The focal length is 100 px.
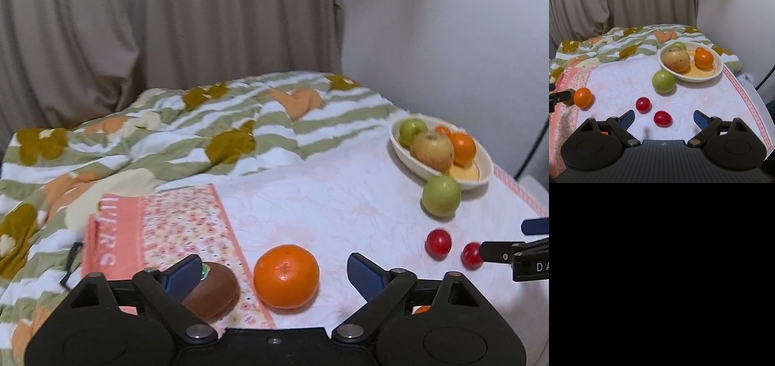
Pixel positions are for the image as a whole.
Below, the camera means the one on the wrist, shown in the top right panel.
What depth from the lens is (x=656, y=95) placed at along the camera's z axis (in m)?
0.254

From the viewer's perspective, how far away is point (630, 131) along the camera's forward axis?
0.640 feet

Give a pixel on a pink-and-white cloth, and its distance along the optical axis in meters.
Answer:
(619, 78), 0.294 meters

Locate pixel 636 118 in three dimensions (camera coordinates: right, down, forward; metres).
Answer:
(-0.058, 0.069, 0.215)

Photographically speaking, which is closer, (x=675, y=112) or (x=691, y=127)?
(x=691, y=127)

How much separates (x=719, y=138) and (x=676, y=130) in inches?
5.97

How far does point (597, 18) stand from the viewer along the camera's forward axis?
871 millimetres

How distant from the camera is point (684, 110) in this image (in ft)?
0.737

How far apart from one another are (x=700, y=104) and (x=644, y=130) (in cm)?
13.6

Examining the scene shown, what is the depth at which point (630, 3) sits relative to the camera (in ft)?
3.161

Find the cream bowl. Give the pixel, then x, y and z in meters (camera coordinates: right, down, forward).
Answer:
(718,70), at (0.156, -0.045, 0.267)

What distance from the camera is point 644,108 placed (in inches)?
8.38

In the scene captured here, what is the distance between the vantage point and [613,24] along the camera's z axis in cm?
110.1

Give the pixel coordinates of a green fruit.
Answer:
(663,81)

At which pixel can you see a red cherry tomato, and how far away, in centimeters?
(663, 118), 19.3 centimeters

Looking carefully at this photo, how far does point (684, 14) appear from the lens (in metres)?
1.204

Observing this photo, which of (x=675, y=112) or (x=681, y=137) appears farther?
(x=675, y=112)

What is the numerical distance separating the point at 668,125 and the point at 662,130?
17mm

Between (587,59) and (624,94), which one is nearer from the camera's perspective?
(624,94)

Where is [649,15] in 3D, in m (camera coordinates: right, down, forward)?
(-0.187, -0.933, 1.152)

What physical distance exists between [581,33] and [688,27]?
1.349 m
